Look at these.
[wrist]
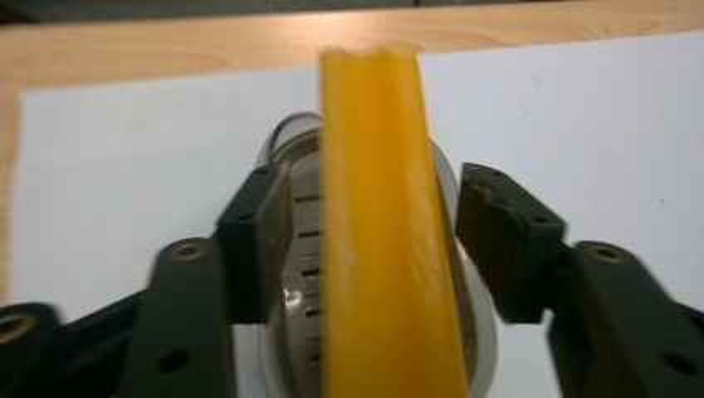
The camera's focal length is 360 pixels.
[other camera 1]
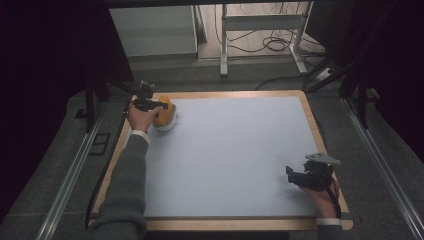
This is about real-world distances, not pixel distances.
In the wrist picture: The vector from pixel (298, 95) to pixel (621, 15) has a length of 0.293 m.
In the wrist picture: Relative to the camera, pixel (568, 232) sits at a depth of 0.209 m.
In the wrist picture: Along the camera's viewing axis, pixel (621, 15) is 0.303 m out.
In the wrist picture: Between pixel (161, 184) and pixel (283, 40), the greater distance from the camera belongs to pixel (283, 40).
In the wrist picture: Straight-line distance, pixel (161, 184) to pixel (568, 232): 0.224 m.
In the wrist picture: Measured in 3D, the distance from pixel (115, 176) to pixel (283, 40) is 0.126 m.
